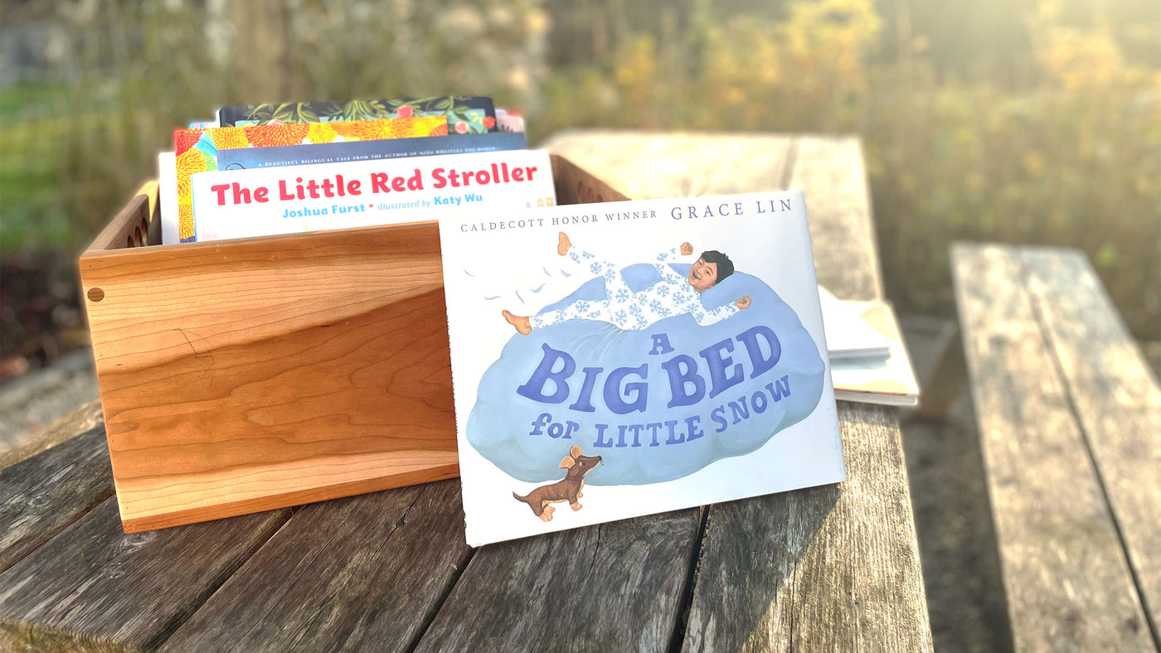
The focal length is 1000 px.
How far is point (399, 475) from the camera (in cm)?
75.0
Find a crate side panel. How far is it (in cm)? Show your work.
Location: (247, 289)
Endpoints: (90, 316), (439, 258)
Apparent size = √((439 − 90)² + (316 − 258)²) = 354 px
True size ≈ 23.8 cm
Depth = focal length × true size / apparent size = 1000 × 23.8 / 354 = 67.2 cm
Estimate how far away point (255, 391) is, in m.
0.694
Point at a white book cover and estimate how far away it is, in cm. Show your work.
Location: (635, 360)
Endpoints: (454, 388), (823, 336)
Apparent size = √((823 − 454)² + (388 − 336)²) = 373 px
True size ≈ 26.5 cm
Depth = focal length × true size / apparent size = 1000 × 26.5 / 373 = 71.0 cm
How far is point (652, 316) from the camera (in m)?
0.716
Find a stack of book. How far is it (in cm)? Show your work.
Location: (346, 166)
Endpoints: (162, 180), (545, 152)
Apparent size = √((545 − 162)² + (180 − 152)²) = 384 px
True size ≈ 30.5 cm
Depth = focal length × true size / apparent size = 1000 × 30.5 / 384 = 79.4 cm
